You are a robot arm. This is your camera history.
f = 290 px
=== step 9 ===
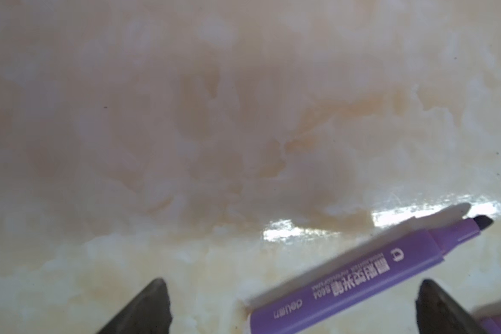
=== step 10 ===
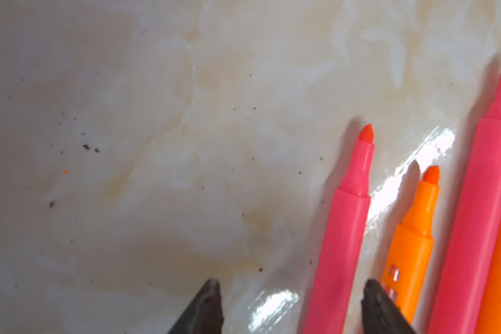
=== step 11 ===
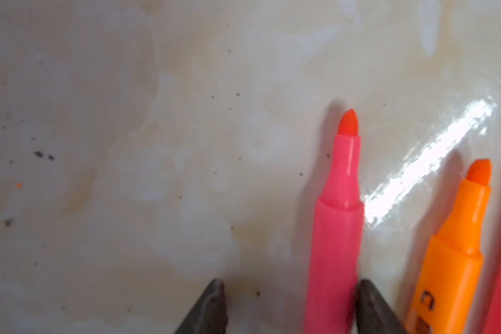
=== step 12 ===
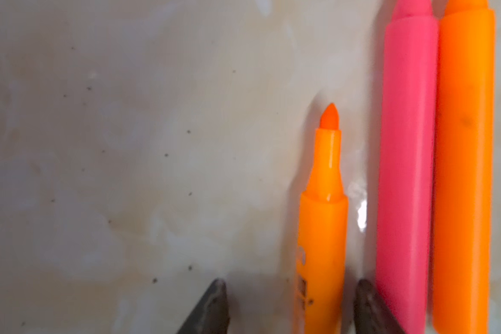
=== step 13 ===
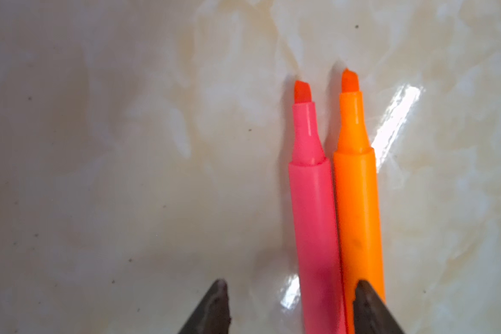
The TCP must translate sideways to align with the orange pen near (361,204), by 1.0 in to the right.
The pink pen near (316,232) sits 0.9 in from the gripper's fingertips.
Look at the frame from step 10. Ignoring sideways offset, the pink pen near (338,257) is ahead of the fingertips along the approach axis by 0.7 in.
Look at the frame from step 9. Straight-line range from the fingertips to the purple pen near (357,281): 2.0 in.
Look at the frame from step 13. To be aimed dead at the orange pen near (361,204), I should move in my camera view up.
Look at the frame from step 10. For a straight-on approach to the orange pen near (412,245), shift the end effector 1.9 in to the right and 0.0 in up.
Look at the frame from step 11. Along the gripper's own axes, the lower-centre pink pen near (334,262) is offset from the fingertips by 0.5 in to the right, 0.7 in up and 0.1 in back.
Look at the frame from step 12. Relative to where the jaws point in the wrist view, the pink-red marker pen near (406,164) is 1.6 in up.
